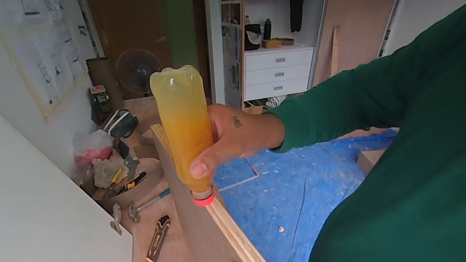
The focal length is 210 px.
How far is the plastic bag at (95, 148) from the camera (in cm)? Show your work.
Opposite edges: (73, 145), (113, 145)
Real span ≈ 20.9 cm
Apparent span = 113 - 73 = 40 px
Depth = focal length * real span / apparent span = 210 * 20.9 / 40 = 109.7 cm
